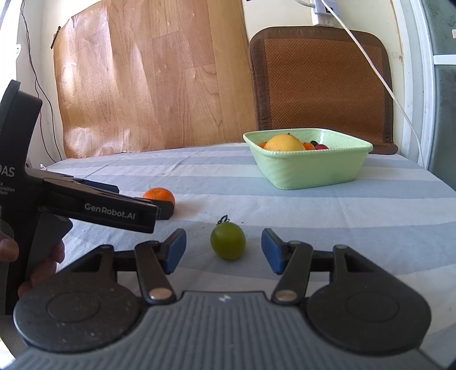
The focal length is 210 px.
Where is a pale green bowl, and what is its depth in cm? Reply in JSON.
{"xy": [309, 168], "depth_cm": 24.2}
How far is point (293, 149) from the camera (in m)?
0.257
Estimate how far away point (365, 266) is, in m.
0.064
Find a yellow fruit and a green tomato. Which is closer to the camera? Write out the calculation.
Yellow fruit: at (282, 141), depth ≈ 26.5 cm
Green tomato: at (227, 236), depth ≈ 15.9 cm
Compare the depths: 15.9 < 26.5
Closer: green tomato
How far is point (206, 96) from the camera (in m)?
0.534
